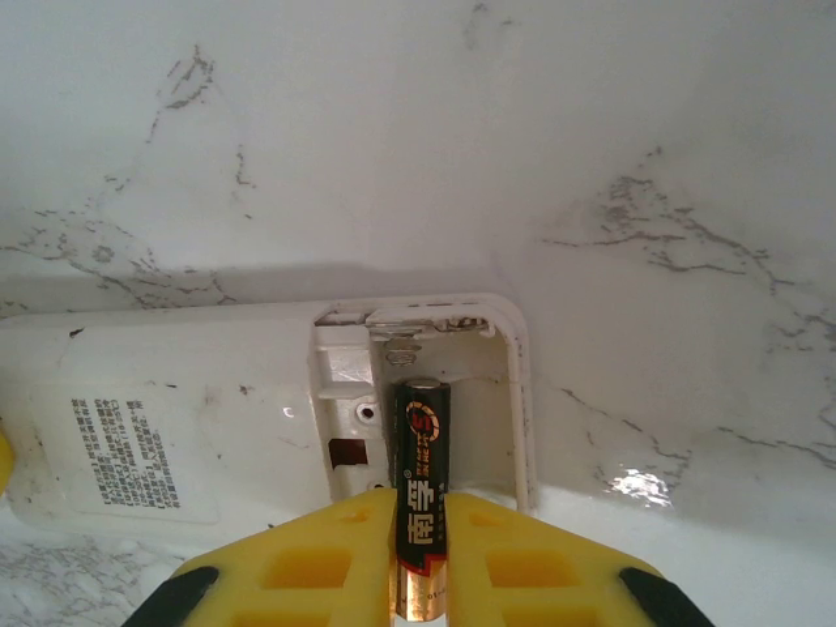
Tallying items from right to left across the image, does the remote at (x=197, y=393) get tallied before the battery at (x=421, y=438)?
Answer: No
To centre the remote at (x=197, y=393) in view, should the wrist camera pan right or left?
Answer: Left
